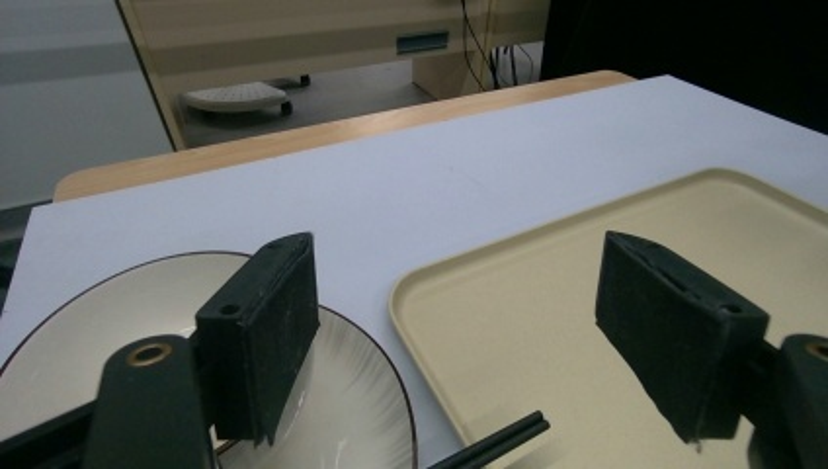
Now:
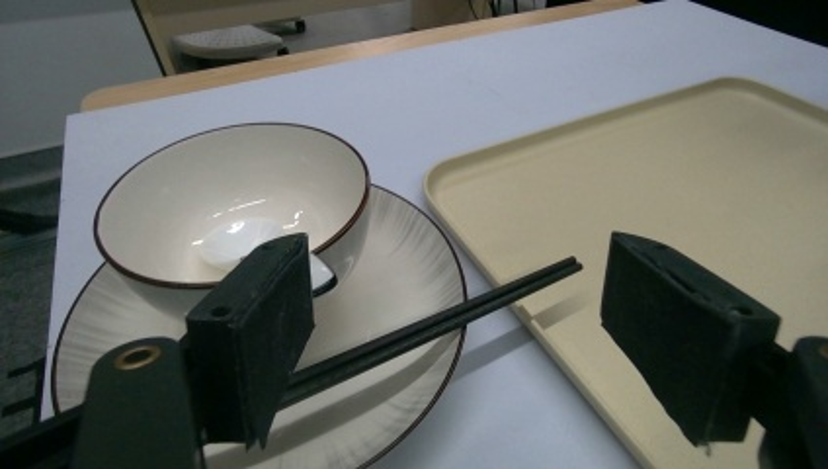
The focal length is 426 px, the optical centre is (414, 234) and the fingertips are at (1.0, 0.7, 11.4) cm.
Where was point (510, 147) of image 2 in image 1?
[485, 252]
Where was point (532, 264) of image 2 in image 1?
[499, 403]
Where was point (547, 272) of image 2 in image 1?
[513, 431]
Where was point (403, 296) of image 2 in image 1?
[353, 446]
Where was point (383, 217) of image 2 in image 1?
[339, 348]
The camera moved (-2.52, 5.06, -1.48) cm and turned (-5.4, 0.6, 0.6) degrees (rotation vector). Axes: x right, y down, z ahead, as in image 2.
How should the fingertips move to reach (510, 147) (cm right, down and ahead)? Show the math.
Same point in image 1: (485, 252)
Lens distortion: small
Corrected for the turn = (485, 252) rotated by (5.4, -0.6, -0.6) degrees = (480, 211)
Parallax in y = 211 - 147 = 64 px
Pixels from centre = 211 - 234 = -23 px
Depth = (focal length * move down - pixels from centre * move ahead) / parallax = (426 * 5.06 - (-23) * (-1.48)) / 64 = (2155.56 - 34.04) / 64 = 2121.52 / 64 = 33.1 cm
Right of the camera = (x - centre x) * depth / focal length = (510 - 414) * 33.1 / 426 = 7.5 cm
Down from the camera = (y - centre y) * depth / focal length = (147 - 234) * 33.1 / 426 = -6.8 cm
Offset = (right, down, depth) - fingertips = (7.5, -6.8, 33.1) - (1.0, 0.7, 11.4) = (6.5, -7.5, 21.7) cm
If I closed now, would that point be between the fingertips? no
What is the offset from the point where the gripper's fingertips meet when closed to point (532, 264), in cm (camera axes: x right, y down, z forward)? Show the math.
Same point in image 1: (499, 403)
Lens distortion: small
Corrected for the turn = (499, 403) rotated by (5.4, -0.6, -0.6) degrees = (493, 357)
Parallax in y = 357 - 264 = 93 px
Pixels from centre = 357 - 234 = 123 px
Depth = (focal length * move down - pixels from centre * move ahead) / parallax = (426 * 5.06 - 123 * (-1.48)) / 93 = (2155.56 - (-182.04)) / 93 = 2337.6 / 93 = 25.1 cm
Right of the camera = (x - centre x) * depth / focal length = (532 - 414) * 25.1 / 426 = 7.0 cm
Down from the camera = (y - centre y) * depth / focal length = (264 - 234) * 25.1 / 426 = 1.8 cm
Offset = (right, down, depth) - fingertips = (7.0, 1.8, 25.1) - (1.0, 0.7, 11.4) = (6.0, 1.1, 13.7) cm
If I closed now, would that point be between the fingertips? no
